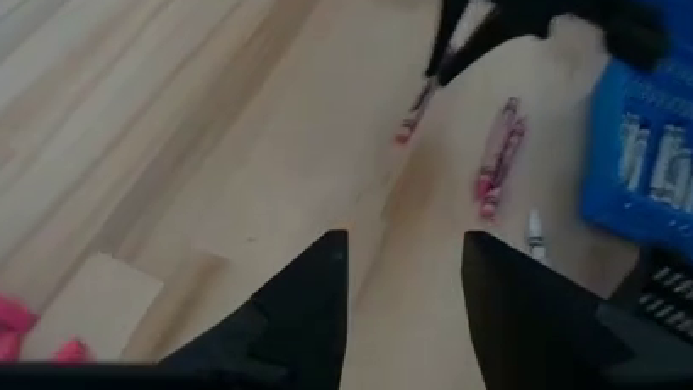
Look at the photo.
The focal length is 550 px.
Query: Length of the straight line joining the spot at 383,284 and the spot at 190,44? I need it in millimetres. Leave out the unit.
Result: 205
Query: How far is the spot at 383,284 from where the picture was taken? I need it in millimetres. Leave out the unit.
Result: 313
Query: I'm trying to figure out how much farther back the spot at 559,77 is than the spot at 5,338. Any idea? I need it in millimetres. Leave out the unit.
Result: 162
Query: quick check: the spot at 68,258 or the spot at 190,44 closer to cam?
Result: spot at 68,258
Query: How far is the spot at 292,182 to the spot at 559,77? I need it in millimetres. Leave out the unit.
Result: 234
